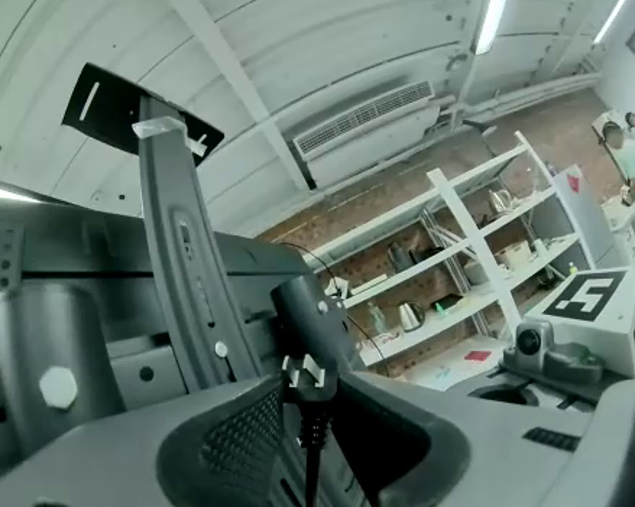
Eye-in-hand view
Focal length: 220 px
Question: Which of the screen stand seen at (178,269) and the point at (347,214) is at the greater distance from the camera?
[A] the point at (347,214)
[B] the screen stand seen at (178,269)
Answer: A

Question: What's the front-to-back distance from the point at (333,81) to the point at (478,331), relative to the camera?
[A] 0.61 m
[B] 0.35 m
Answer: B

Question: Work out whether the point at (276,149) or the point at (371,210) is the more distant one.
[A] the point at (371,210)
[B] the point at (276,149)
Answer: A

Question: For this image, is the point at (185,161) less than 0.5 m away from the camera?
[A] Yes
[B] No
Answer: A

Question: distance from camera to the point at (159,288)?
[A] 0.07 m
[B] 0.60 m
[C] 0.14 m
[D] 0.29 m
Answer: C

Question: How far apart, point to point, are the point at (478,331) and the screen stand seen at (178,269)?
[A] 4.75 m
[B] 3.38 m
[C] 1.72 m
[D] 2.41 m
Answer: D

